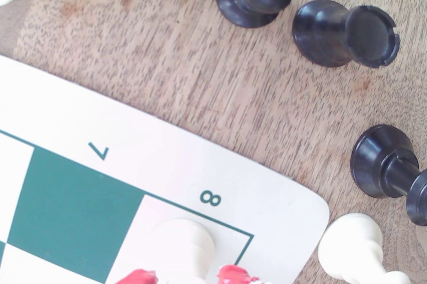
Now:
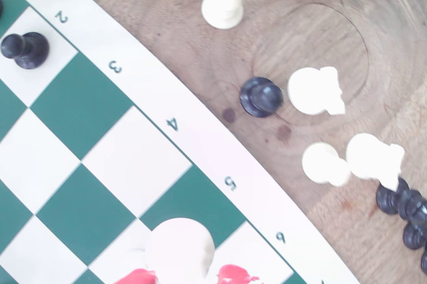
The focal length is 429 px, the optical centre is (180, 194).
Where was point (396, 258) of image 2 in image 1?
[230, 53]
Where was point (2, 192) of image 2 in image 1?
out of view
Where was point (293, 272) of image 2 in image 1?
[36, 147]
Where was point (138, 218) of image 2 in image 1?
out of view
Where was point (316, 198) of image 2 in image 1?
[15, 24]
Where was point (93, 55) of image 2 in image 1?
out of view
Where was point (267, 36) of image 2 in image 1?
out of view
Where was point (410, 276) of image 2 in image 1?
[287, 77]
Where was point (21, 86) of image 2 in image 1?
out of view
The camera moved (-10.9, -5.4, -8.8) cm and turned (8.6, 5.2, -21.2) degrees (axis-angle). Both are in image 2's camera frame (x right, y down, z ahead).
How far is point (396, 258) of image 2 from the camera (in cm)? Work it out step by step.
Same point in image 1: (230, 53)
Lens distortion: too large to triangulate
Depth ≈ 21.1 cm
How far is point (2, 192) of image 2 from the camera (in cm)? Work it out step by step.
Same point in image 1: out of view, so can't triangulate
Depth ≈ 20.1 cm
